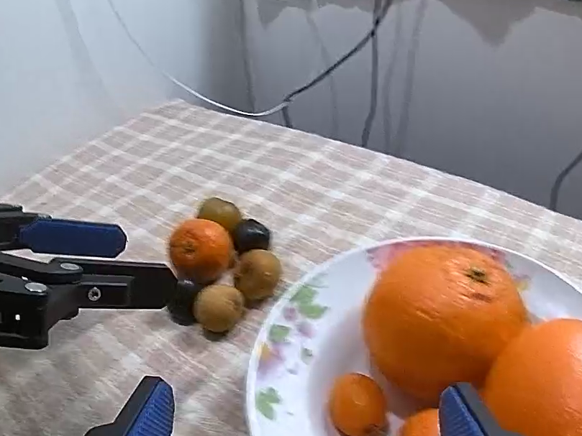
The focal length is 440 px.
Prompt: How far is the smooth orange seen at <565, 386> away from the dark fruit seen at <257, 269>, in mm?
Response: 170 millimetres.

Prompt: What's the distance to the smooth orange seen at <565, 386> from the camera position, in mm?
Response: 113 millimetres.

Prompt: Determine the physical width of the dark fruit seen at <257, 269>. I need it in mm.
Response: 26 millimetres.

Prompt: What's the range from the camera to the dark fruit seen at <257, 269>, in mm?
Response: 243 millimetres.

